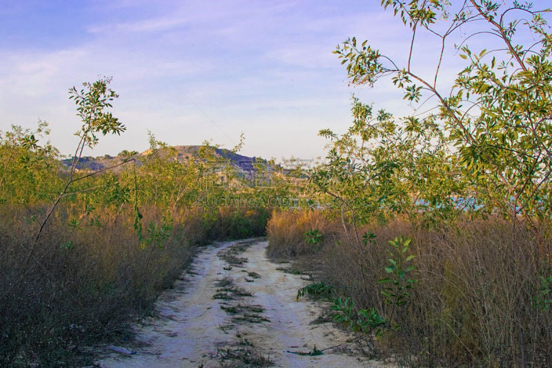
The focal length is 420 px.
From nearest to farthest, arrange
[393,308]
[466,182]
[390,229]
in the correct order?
[393,308]
[466,182]
[390,229]

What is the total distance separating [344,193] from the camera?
664 cm

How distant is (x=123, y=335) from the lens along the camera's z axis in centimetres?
524

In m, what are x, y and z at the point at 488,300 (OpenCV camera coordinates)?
(1.86, 1.02, 3.67)

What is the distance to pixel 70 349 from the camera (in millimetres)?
4277

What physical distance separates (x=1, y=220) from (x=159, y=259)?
9.48 ft

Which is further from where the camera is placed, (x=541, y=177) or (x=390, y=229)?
(x=390, y=229)

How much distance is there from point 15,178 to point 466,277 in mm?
12811

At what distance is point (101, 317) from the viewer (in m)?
5.00

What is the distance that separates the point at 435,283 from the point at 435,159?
2.09 m

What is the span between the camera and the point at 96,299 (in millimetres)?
5027

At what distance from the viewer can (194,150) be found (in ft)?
59.3

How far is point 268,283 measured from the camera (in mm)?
10062

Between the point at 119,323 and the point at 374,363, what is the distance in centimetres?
317

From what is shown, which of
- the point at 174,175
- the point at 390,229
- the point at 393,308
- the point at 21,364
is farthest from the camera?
the point at 174,175

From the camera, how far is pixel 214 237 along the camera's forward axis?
20.7 metres

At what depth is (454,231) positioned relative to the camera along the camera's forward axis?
5047 mm

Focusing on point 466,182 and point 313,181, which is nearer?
point 466,182

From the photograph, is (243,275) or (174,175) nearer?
(243,275)

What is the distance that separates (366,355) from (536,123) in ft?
10.3

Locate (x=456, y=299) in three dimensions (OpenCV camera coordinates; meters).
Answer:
(1.85, 1.18, 4.30)

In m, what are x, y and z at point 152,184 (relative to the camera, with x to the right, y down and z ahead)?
(-4.93, 0.03, 16.80)

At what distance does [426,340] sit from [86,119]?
4925mm
